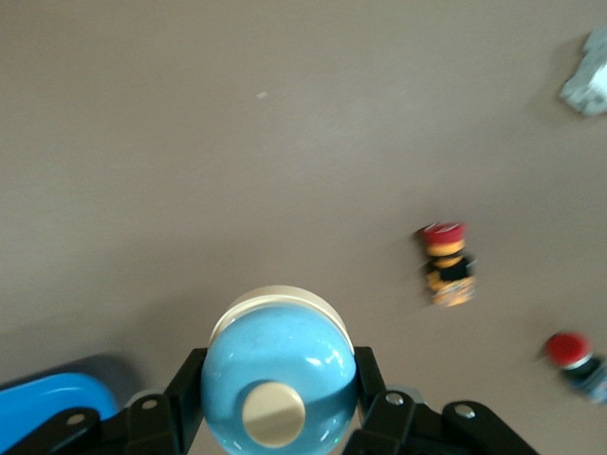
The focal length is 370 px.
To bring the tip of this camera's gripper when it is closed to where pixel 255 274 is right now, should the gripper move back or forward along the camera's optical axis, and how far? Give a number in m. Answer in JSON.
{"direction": "forward", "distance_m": 0.186}

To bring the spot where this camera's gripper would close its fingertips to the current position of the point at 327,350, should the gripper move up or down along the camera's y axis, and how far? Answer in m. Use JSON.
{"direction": "up", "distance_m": 0.018}

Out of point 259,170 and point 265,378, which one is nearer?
point 265,378

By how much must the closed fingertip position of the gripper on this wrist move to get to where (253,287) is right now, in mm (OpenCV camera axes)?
(-39, -4, 186)

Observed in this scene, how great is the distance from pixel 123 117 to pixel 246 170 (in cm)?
11.5

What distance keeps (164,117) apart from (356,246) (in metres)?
0.214

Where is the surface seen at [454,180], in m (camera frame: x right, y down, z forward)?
(0.152, -0.049, 0.372)

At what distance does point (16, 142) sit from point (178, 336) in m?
0.217

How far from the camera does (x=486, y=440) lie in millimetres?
92

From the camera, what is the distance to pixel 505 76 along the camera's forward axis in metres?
0.370

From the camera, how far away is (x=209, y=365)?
12.8 cm

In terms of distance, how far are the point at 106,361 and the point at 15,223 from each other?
0.145 meters

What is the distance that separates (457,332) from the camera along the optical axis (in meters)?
0.388

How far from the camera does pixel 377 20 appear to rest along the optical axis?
1.134 feet

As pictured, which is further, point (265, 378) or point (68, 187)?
point (68, 187)

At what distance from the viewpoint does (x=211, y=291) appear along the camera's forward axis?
344 mm

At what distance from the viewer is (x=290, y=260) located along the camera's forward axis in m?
0.354

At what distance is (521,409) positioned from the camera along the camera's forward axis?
409 mm

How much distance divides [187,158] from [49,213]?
0.417 ft

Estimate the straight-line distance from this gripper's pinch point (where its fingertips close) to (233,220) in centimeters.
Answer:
19.9

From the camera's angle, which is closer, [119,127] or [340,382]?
[340,382]

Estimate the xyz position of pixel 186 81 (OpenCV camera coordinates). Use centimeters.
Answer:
(-10.6, -13.1, 32.4)

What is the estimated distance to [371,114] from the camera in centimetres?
35.3

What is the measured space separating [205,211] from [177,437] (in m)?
0.249

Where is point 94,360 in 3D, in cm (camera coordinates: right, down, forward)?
(-19.4, 12.1, 33.4)

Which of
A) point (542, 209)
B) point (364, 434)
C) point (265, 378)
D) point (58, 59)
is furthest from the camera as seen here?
point (542, 209)

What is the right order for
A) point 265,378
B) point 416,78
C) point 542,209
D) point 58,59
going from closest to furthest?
point 265,378 → point 58,59 → point 416,78 → point 542,209
